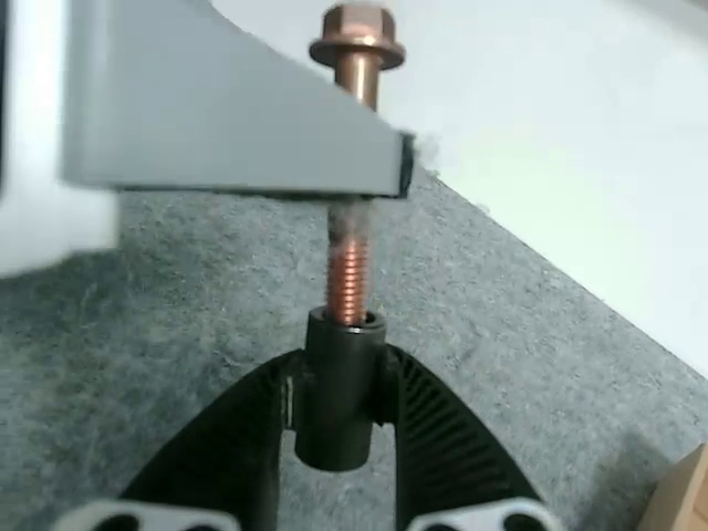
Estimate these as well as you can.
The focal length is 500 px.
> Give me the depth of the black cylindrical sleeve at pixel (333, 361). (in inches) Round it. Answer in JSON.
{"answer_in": 5}
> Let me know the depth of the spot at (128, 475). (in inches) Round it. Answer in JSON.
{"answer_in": 8}
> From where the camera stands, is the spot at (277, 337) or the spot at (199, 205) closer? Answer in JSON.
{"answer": "spot at (277, 337)"}
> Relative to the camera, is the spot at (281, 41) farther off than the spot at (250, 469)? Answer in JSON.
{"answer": true}
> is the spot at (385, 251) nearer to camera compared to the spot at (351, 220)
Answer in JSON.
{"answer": false}
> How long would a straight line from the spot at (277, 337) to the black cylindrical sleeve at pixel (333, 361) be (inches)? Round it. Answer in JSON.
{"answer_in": 6}
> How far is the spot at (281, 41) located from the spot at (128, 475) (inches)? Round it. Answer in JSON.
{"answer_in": 20}
